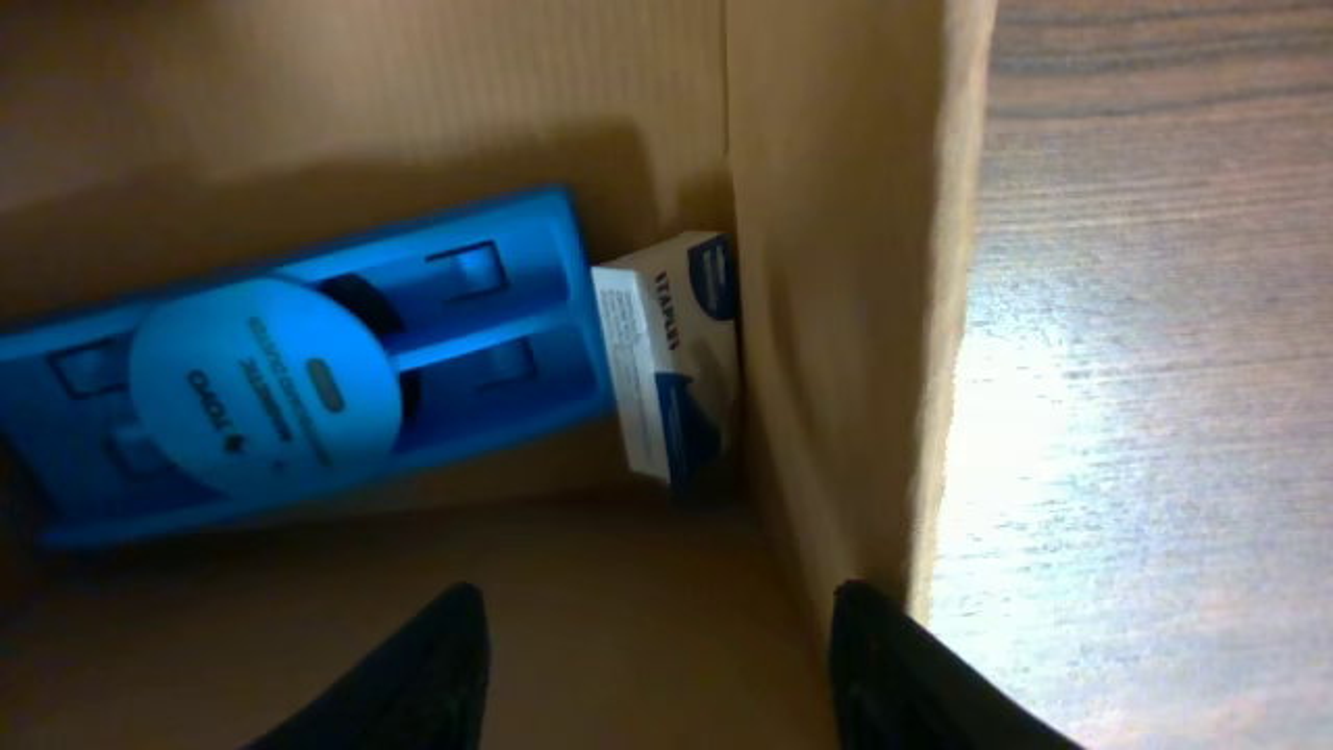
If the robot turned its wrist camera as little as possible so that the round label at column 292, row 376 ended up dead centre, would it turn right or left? left
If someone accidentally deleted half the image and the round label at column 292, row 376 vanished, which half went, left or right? left
